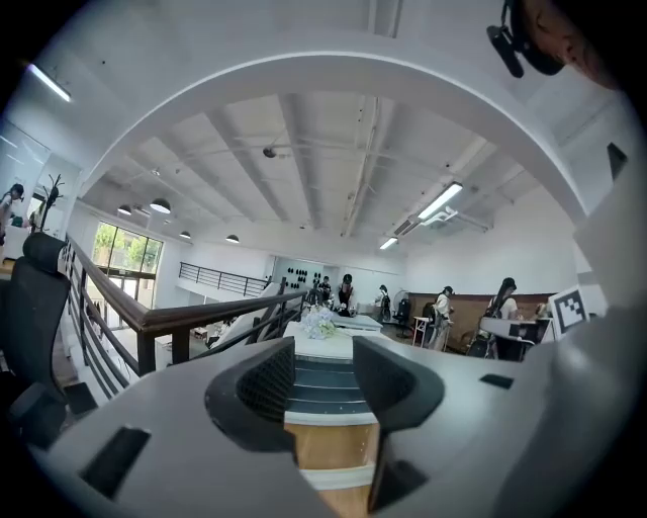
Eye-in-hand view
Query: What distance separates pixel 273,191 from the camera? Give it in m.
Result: 4.573 metres
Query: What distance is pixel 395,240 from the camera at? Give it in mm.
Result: 4402 millimetres
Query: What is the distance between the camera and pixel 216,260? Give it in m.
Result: 6.078 metres
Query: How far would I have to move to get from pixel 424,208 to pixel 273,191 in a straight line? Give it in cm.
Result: 427.4 centimetres
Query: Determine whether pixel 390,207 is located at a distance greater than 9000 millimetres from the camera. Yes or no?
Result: no
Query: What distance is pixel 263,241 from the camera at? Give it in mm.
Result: 6128 millimetres
